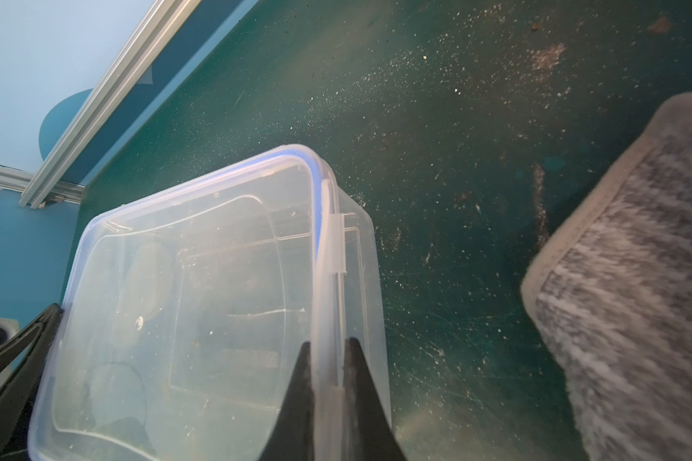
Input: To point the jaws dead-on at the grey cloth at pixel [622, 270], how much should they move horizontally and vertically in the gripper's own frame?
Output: You'd move 4.2 inches to the right and 1.0 inches up.
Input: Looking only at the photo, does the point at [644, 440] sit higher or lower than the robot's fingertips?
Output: The point at [644, 440] is lower in the photo.
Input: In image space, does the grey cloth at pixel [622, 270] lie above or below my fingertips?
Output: In the photo, the grey cloth at pixel [622, 270] is above the fingertips.
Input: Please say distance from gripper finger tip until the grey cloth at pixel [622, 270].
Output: Around 4.4 inches, I'd say.
